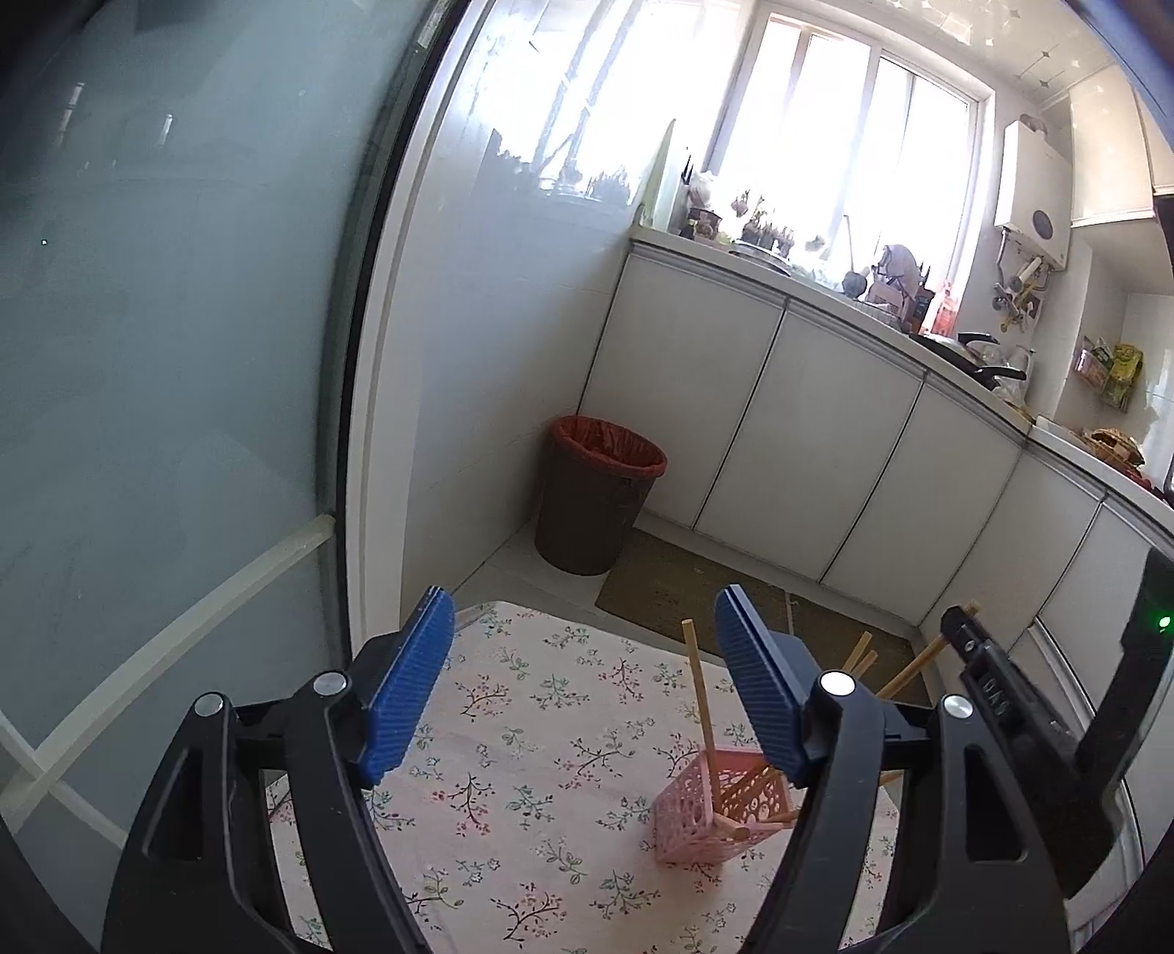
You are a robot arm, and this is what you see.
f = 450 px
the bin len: 0.369 m.
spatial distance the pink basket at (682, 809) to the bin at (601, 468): 0.672 m.
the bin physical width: 0.215 m.
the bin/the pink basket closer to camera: The pink basket.
